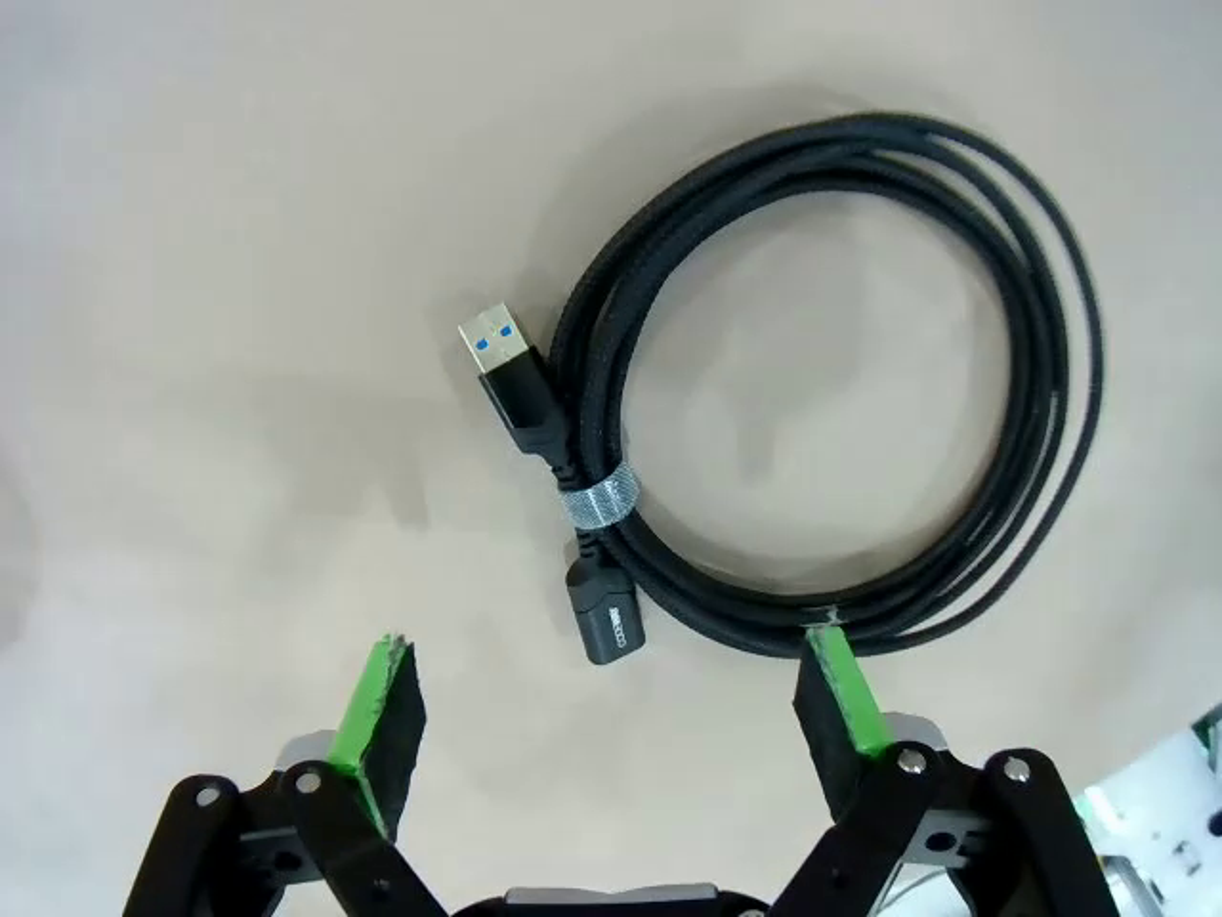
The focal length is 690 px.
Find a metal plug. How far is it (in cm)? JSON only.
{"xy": [501, 348], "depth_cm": 14.7}
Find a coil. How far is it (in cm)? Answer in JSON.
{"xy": [860, 157], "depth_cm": 13.6}
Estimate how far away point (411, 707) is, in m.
0.131
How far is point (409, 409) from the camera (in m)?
0.160
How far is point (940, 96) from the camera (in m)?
0.141
